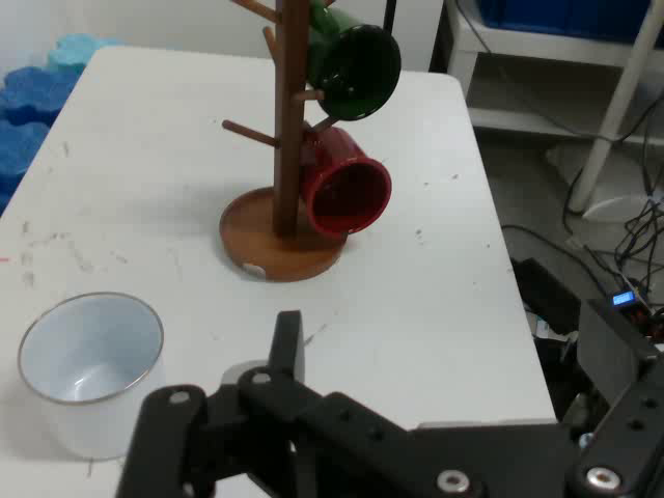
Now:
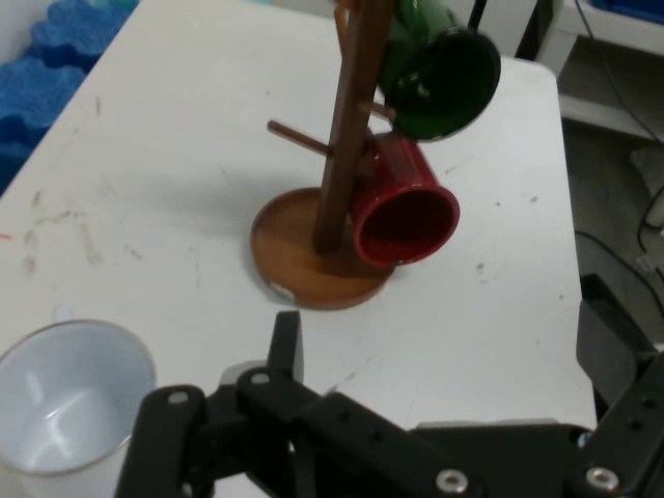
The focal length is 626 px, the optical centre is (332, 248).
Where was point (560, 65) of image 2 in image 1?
[467, 82]
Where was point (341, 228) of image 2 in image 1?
[296, 211]
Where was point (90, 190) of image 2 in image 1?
[72, 214]
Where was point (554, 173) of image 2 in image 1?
[469, 155]
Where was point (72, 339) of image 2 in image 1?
[84, 313]
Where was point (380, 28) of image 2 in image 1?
[301, 31]
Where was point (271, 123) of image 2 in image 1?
[225, 123]
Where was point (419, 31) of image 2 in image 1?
[332, 32]
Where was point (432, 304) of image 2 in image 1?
[381, 266]
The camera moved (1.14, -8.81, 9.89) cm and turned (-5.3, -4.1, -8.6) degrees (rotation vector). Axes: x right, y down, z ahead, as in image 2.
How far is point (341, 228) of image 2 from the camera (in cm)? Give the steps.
Match in image 1: (296, 211)
Lens distortion: small
With the camera's turn undone = (296, 211) rotated by (5.3, 4.1, 8.6) degrees = (351, 151)
Parallax in y = 151 - 228 = -77 px
Pixels from centre = 151 - 248 = -97 px
Depth = (focal length * move down - pixels from centre * move ahead) / parallax = (626 * (-8.81) - (-97) * 9.89) / (-77) = (-5515.06 - (-959.33)) / (-77) = -4555.73 / (-77) = 59.2 cm
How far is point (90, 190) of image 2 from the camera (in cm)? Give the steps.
Match in image 1: (72, 214)
Lens distortion: small
With the camera's turn undone = (72, 214) rotated by (5.3, 4.1, 8.6) degrees = (132, 123)
Parallax in y = 123 - 190 = -67 px
Pixels from centre = 123 - 248 = -125 px
Depth = (focal length * move down - pixels from centre * move ahead) / parallax = (626 * (-8.81) - (-125) * 9.89) / (-67) = (-5515.06 - (-1236.25)) / (-67) = -4278.81 / (-67) = 63.9 cm
